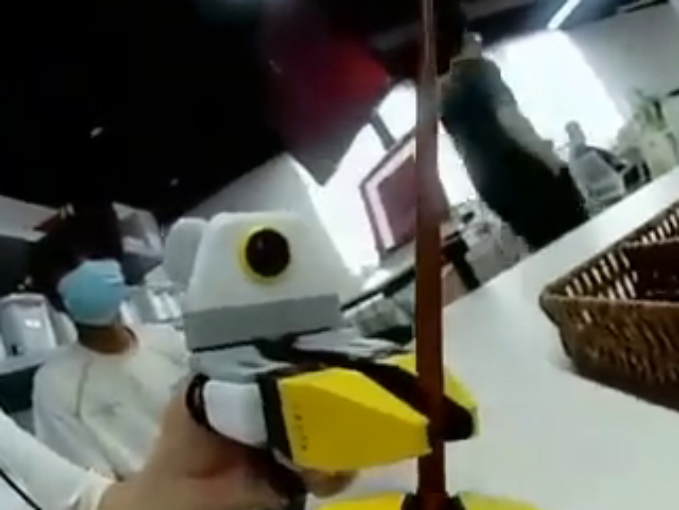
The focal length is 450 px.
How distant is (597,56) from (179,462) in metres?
5.331

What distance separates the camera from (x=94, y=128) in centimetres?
309.2

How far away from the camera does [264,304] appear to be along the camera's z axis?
8.29 inches

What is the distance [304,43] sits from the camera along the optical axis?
0.934 metres

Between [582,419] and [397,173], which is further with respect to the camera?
[397,173]

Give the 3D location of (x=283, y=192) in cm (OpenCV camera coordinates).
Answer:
(-55.1, -60.8, 433.4)

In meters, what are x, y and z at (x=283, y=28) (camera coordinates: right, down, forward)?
(-0.153, -0.539, 0.981)

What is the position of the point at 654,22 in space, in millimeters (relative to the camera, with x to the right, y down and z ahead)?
(3472, -2909, 3826)

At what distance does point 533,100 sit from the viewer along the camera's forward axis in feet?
13.865

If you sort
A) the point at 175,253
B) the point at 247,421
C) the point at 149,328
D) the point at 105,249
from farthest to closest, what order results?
1. the point at 149,328
2. the point at 105,249
3. the point at 175,253
4. the point at 247,421

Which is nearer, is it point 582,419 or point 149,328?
point 582,419

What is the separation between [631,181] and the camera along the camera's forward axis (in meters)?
3.612

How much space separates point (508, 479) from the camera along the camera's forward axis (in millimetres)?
190

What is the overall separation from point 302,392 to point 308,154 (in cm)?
118.5

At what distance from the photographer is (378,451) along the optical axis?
0.105 m

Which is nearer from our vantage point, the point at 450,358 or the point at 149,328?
the point at 450,358

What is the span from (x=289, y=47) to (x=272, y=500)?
39.43 inches

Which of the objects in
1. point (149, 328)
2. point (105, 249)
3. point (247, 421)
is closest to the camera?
point (247, 421)

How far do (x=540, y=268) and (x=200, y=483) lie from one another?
1.914 ft

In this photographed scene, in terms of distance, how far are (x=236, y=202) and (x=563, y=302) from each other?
4423 mm

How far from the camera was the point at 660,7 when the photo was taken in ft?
12.413

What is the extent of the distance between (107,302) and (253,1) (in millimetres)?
2588

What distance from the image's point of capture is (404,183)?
102.0 centimetres
